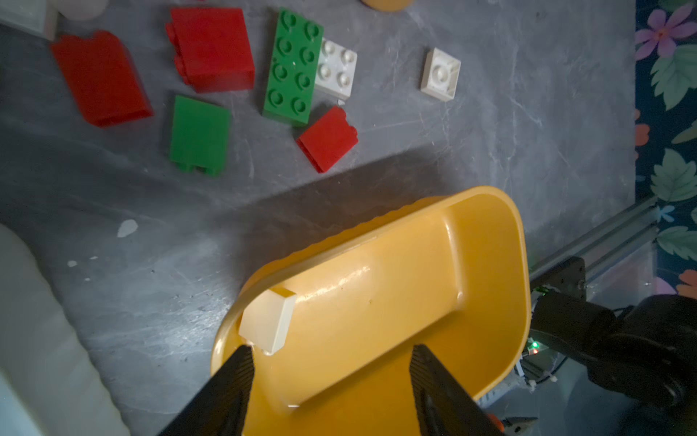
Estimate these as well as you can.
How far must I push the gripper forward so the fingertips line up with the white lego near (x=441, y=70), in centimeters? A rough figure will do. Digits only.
19
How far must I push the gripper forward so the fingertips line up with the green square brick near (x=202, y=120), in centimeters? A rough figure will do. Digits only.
10
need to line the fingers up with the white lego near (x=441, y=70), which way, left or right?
right
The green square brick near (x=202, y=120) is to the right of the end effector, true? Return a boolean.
false
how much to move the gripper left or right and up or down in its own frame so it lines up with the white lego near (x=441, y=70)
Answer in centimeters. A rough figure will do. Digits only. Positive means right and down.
(10, -10)
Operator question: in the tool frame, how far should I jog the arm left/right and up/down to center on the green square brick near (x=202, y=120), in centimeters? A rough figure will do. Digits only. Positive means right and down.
(-8, -7)
